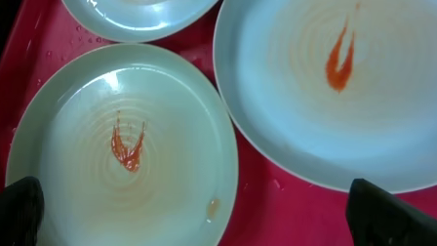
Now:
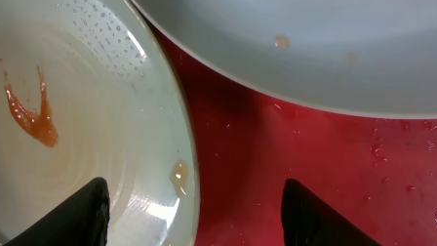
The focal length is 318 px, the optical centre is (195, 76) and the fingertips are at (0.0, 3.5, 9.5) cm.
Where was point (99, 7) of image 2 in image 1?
[199, 102]
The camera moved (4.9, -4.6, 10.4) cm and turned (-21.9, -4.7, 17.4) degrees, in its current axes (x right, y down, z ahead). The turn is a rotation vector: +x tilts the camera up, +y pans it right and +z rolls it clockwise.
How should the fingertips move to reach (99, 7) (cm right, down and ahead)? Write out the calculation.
Match in image 1: (199, 102)
Lens distortion: small
Corrected for the turn = (199, 102) rotated by (21.9, 4.7, -17.4) degrees = (215, -28)
Disparity in x = 215 - 99 = 116 px
Pixels from centre = 215 - 195 = 20 px
Depth = (focal length · move right - pixels from centre · move ahead) / disparity = (318 · 4.9 - 20 · 10.4) / 116 = (1558.2 - 208) / 116 = 1350.2 / 116 = 11.6 cm
Right of the camera = (x - centre x) · depth / focal length = (99 - 195) · 11.6 / 318 = -3.5 cm
Down from the camera = (y - centre y) · depth / focal length = (7 - 76) · 11.6 / 318 = -2.5 cm
Offset = (right, down, depth) - fingertips = (-3.5, -2.5, 11.6) - (0.0, 3.5, 9.5) = (-3.5, -6.0, 2.1) cm
Between the fingers? no
